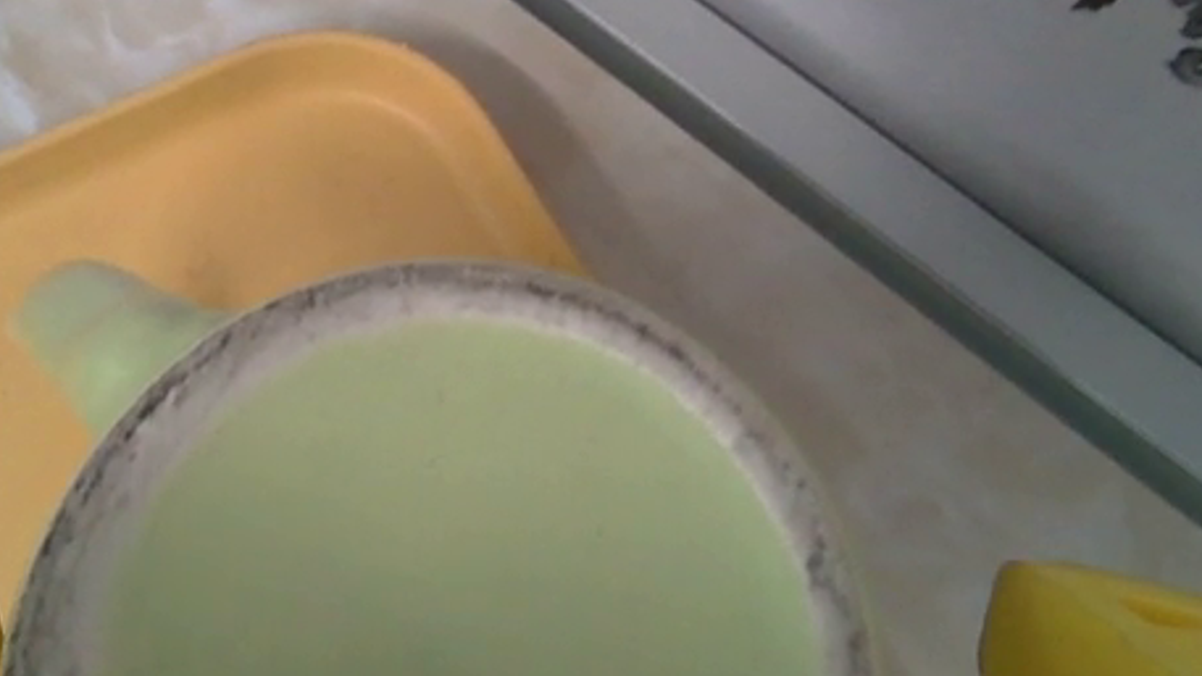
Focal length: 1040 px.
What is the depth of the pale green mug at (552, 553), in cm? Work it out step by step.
True size ~ 5.5 cm
Edge pixels: (38, 553), (840, 553)
Apparent size = 840 - 38 = 802 px
Distance = focal length * true size / apparent size = 1040 * 5.5 / 802 = 7.1 cm
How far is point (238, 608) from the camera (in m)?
0.068
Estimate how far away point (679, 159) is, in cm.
20.4
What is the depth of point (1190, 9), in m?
0.166
